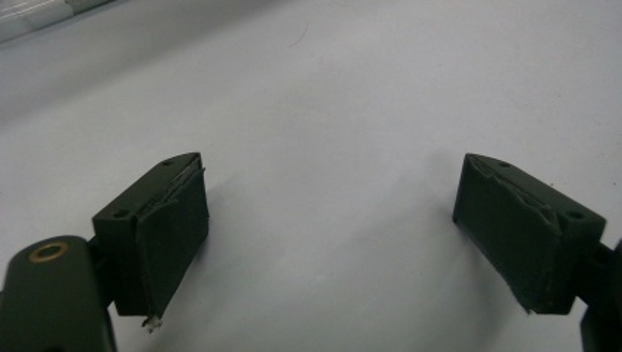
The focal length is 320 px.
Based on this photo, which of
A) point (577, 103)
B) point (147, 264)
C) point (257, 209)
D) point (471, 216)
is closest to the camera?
point (147, 264)

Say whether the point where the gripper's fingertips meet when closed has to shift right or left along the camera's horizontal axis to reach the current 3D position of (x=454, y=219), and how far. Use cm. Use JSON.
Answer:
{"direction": "right", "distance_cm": 3.7}

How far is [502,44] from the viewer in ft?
0.456

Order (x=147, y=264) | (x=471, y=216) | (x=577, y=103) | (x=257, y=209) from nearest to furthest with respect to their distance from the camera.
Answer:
(x=147, y=264), (x=471, y=216), (x=257, y=209), (x=577, y=103)

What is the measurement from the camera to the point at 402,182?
0.361 feet

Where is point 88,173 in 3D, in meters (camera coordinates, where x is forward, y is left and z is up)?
(0.109, 0.077, 0.001)

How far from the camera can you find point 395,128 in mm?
119

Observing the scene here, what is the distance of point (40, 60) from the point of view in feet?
0.426

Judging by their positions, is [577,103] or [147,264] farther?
[577,103]

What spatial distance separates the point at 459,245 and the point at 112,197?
0.376 ft

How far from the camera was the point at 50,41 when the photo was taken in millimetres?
134

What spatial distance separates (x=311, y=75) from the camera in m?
0.129

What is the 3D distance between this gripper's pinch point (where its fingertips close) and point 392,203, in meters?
0.019

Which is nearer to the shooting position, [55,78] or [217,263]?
[217,263]

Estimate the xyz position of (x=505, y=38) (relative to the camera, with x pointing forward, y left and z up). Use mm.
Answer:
(141, -86, 61)

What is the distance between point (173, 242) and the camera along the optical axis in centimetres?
7.2

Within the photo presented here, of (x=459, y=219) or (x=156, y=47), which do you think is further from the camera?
(x=156, y=47)

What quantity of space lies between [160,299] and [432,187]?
8.8 centimetres

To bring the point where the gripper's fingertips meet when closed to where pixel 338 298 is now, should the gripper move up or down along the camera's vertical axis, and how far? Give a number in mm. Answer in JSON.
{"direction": "down", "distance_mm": 34}

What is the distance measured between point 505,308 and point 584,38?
0.129 meters

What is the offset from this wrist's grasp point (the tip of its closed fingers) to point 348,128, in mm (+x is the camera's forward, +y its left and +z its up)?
(7, -4, 20)

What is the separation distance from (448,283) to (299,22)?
121 mm

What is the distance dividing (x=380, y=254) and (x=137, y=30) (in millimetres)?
137

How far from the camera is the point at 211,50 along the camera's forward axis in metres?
0.134

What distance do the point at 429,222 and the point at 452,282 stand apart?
0.064 ft

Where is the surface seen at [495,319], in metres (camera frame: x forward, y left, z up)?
(0.092, -0.054, -0.042)

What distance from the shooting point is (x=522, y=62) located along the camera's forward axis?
0.135m
